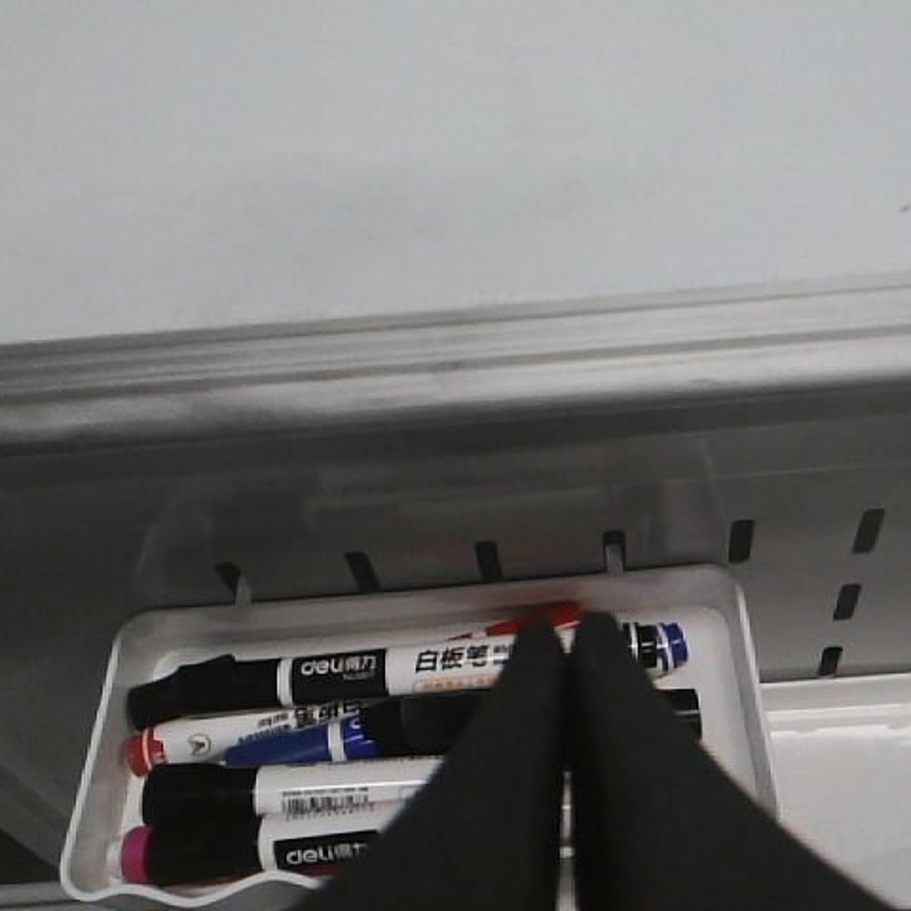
The lateral shift required before the jaws line up with the marker at (x=179, y=792) is 4.4 inches to the left.
